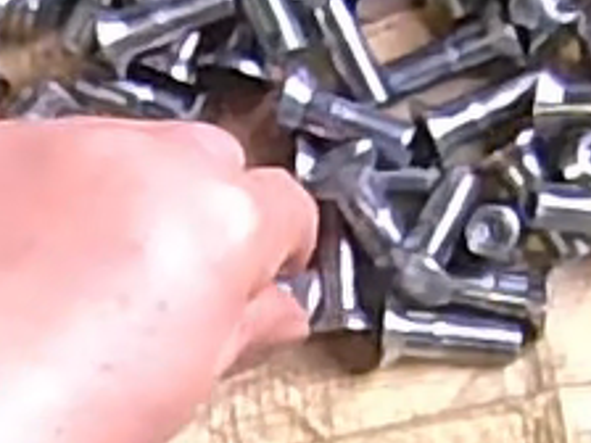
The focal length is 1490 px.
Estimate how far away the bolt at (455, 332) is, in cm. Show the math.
Opposite edges: (378, 335), (531, 337)
True size ≈ 3.8 cm
Size in the image = √((531 − 378)² + (337 − 335)²) = 153 px
Depth = focal length × true size / size in the image = 1490 × 3.8 / 153 = 37.0 cm
